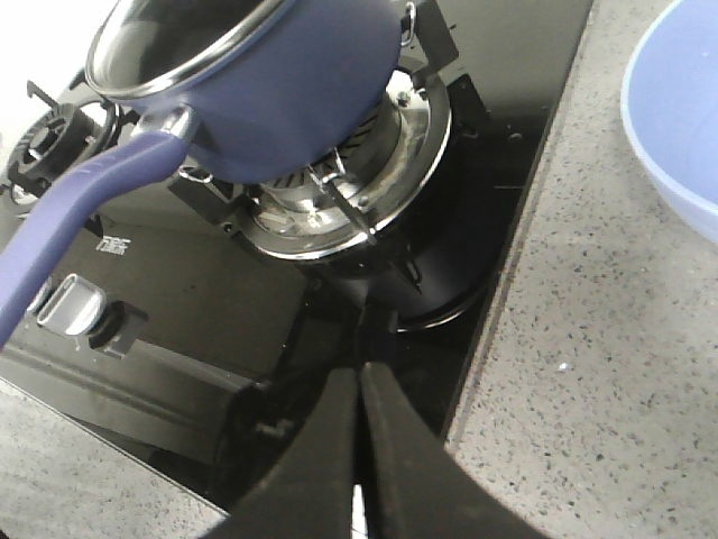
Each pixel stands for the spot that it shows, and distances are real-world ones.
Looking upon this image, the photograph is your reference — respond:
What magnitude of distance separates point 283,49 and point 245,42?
1.9cm

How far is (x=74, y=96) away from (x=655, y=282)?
29.39 inches

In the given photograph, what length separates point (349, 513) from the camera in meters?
0.067

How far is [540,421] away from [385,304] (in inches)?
4.23

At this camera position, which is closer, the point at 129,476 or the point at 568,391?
the point at 568,391

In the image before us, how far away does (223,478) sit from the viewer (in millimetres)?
309

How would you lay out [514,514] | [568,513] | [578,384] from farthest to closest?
[578,384], [568,513], [514,514]

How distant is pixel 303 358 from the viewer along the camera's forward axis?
0.326m

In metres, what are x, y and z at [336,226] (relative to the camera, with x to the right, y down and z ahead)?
(-0.018, -0.021, 0.357)

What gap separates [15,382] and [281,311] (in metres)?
0.271

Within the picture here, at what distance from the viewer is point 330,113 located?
29.4 cm

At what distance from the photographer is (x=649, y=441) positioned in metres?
0.221

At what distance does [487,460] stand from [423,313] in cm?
8.4

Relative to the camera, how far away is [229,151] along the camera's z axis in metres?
0.298

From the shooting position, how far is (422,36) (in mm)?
353

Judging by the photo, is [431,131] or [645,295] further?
[431,131]

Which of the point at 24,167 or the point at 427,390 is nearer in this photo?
the point at 427,390

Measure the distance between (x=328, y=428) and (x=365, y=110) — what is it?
246mm

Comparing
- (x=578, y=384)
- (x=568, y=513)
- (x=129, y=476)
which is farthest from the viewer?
(x=129, y=476)

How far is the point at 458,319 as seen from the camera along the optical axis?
290 millimetres

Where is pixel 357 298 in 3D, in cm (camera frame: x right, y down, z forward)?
(-0.4, 2.4, 33.0)

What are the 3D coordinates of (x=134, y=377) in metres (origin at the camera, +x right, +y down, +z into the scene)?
(-0.163, 0.085, 0.394)

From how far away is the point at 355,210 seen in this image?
0.324 metres
